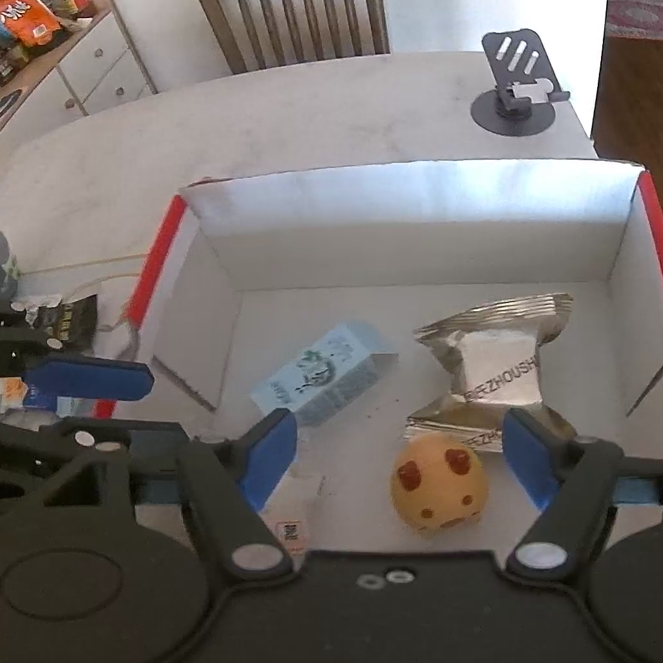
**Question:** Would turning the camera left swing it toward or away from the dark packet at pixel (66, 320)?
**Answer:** toward

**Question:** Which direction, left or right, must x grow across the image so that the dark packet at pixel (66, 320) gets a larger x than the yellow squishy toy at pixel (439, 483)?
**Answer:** left

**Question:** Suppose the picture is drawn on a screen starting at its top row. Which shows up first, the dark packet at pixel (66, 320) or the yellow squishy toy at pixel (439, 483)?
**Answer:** the dark packet

